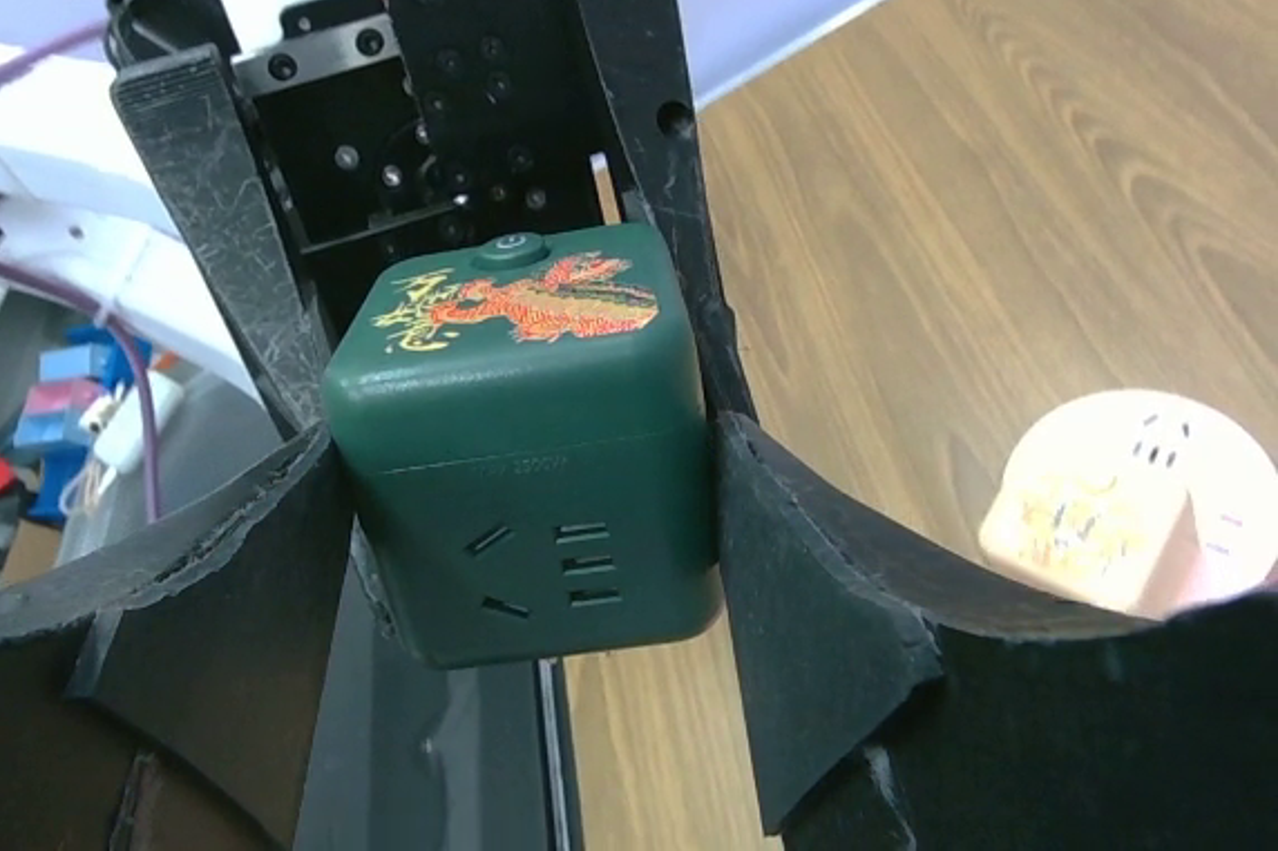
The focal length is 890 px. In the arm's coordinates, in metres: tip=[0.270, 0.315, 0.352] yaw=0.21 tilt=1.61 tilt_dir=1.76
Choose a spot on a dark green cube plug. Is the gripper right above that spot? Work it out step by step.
Dark green cube plug: pixel (514, 414)
Spot straight below the gripper: (536, 435)
Gap right in the image ≈ 0.010 m (measured parallel to the ground, though from here the point appears left of the landing spot)
Gap up in the image ≈ -0.012 m (measured parallel to the ground, though from here the point appears above the landing spot)
Image right, in the arm's axes = (cos(yaw), sin(yaw)) = (cos(0.21), sin(0.21)) = (0.978, 0.208)
Image up, in the arm's axes = (-sin(yaw), cos(yaw)) = (-0.208, 0.978)
Move = gap right × image right + gap up × image up = 0.010 × (0.978, 0.208) + (-0.012) × (-0.208, 0.978) = (0.012, -0.010) m
Goal = tip + move = (0.270, 0.315) + (0.012, -0.010) = (0.282, 0.305) m
Length of the move = √(0.012² + (-0.010)²) = 0.016 m
Lined up (within 0.02 m)? 0.016 < 0.02, so yes
